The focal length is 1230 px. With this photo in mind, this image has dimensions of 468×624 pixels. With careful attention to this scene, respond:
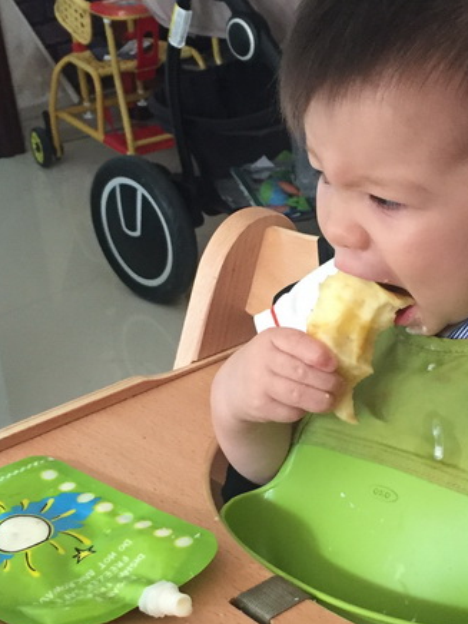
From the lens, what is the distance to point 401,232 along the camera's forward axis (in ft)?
2.78

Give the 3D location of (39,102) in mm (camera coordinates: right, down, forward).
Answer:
(-599, -646, 3938)

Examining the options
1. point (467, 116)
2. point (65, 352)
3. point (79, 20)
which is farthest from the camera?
point (79, 20)

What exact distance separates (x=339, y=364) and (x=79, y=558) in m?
0.23

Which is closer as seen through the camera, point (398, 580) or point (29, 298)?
point (398, 580)

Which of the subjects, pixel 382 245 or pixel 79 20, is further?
pixel 79 20

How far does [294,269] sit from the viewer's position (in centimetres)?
105

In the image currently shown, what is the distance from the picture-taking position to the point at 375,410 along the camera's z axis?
959 mm

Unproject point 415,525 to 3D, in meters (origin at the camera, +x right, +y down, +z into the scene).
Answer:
(0.14, 0.16, 0.91)

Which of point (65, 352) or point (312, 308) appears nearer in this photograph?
point (312, 308)

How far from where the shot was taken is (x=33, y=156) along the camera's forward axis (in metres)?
3.75

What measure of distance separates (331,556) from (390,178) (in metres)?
0.30

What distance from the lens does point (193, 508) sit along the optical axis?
88 centimetres

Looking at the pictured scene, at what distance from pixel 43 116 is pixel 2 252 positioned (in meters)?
0.88

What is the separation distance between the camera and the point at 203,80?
285cm

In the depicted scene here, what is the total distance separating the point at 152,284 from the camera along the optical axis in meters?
2.81

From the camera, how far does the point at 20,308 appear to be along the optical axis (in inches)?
112

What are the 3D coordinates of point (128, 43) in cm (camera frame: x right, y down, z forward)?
(-30, -77, 364)

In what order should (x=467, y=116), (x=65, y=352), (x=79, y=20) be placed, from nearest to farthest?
(x=467, y=116), (x=65, y=352), (x=79, y=20)

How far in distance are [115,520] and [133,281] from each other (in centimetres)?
203

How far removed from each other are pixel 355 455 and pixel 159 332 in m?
1.74

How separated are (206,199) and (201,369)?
1778 mm

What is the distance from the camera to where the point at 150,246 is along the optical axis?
9.12 feet
